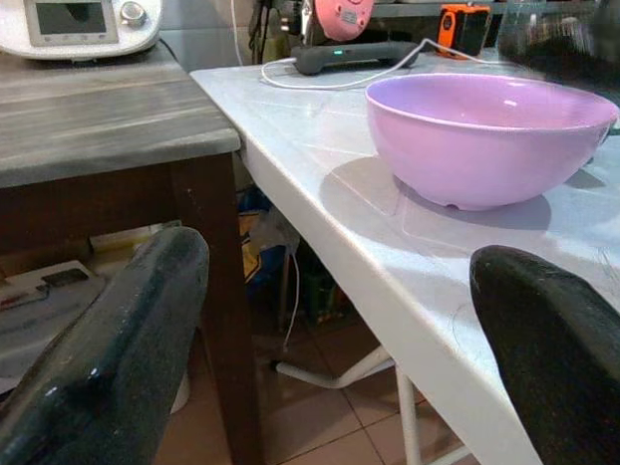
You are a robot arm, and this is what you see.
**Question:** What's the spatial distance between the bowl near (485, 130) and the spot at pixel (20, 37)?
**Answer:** 700 millimetres

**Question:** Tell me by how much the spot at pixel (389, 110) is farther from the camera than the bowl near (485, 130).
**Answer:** 33 millimetres

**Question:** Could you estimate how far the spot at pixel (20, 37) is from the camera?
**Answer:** 597 millimetres

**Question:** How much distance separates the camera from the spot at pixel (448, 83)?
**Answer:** 308 millimetres

